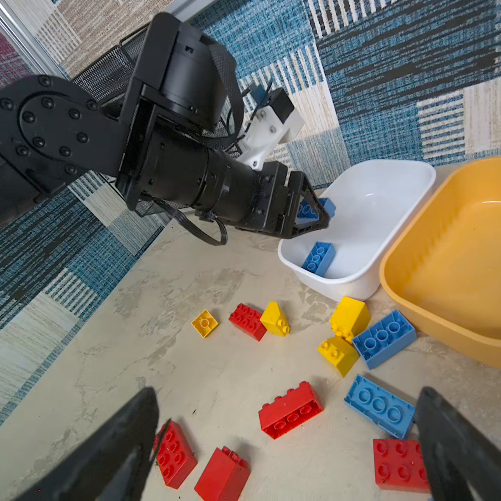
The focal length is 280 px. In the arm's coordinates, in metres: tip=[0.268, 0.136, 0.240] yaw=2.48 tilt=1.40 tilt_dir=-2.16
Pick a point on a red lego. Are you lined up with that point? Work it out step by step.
Red lego: pixel (290, 409)
Going straight down, the gripper lands: below the image
Offset right in the image ≈ -0.080 m
Offset up in the image ≈ 0.095 m
Image right, in the arm's axes = (cos(yaw), sin(yaw)) = (cos(2.48), sin(2.48)) = (-0.789, 0.614)
Image up, in the arm's axes = (-sin(yaw), cos(yaw)) = (-0.614, -0.789)
Move = offset right × image right + offset up × image up = -0.080 × (-0.789, 0.614) + 0.095 × (-0.614, -0.789) = (0.005, -0.124) m
New position = tip + move = (0.268, 0.136) + (0.005, -0.124) = (0.273, 0.012) m
Distance to move = √(0.005² + (-0.124)²) = 0.124 m
Lined up (within 0.02 m)? 0.124 ≥ 0.02, so no
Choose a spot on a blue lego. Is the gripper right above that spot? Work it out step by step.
Blue lego: pixel (379, 405)
Going straight down, the gripper lands: below the image
Offset right in the image ≈ 0.008 m
Offset up in the image ≈ 0.091 m
Image right, in the arm's axes = (cos(yaw), sin(yaw)) = (cos(2.48), sin(2.48)) = (-0.789, 0.614)
Image up, in the arm's axes = (-sin(yaw), cos(yaw)) = (-0.614, -0.789)
Move = offset right × image right + offset up × image up = 0.008 × (-0.789, 0.614) + 0.091 × (-0.614, -0.789) = (-0.062, -0.067) m
New position = tip + move = (0.268, 0.136) + (-0.062, -0.067) = (0.206, 0.069) m
Distance to move = √((-0.062)² + (-0.067)²) = 0.091 m
Lined up (within 0.02 m)? 0.091 ≥ 0.02, so no
